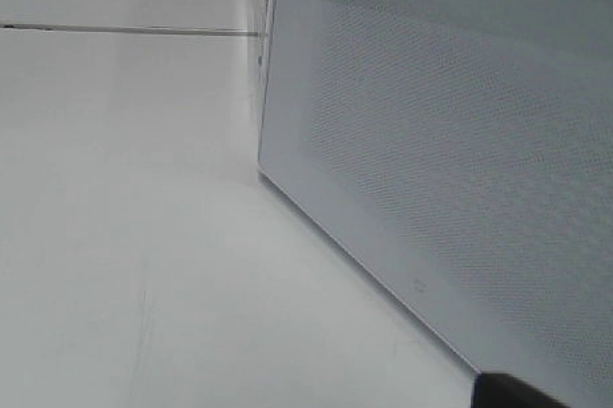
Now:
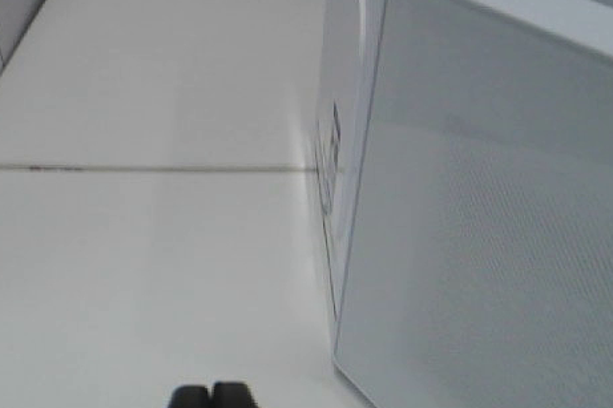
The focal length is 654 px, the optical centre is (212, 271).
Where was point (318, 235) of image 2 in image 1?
[254, 84]
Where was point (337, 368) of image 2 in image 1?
[260, 173]
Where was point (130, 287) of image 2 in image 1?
[96, 120]
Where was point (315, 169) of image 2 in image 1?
[256, 33]
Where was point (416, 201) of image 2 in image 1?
[309, 12]
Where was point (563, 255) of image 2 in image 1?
[394, 35]
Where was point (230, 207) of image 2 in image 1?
[181, 62]
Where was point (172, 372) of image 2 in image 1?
[131, 179]
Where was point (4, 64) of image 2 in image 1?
out of view
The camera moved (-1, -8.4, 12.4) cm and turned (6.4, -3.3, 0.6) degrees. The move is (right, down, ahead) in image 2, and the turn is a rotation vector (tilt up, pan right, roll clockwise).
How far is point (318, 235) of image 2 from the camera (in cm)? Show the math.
Match in image 1: (254, 84)
Lens distortion: small
Without the rotation = (254, 84) rotated by (-6.4, 3.3, -0.6) degrees = (289, 160)
Shift in y = 160 - 235 = -75 px
Pixels from centre = 160 - 271 = -111 px
Depth = (focal length × move down - pixels from centre × move ahead) / shift = (654 × (-8.4) - (-111) × 12.4) / (-75) = (-5493.6 - (-1376.4)) / (-75) = -4117.2 / (-75) = 54.9 cm
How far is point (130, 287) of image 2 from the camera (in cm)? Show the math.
Match in image 1: (96, 120)
Lens distortion: small
Without the rotation = (96, 120) rotated by (-6.4, 3.3, -0.6) degrees = (135, 197)
Shift in y = 197 - 287 = -90 px
Pixels from centre = 197 - 271 = -74 px
Depth = (focal length × move down - pixels from centre × move ahead) / shift = (654 × (-8.4) - (-74) × 12.4) / (-90) = (-5493.6 - (-917.6)) / (-90) = -4576 / (-90) = 50.8 cm
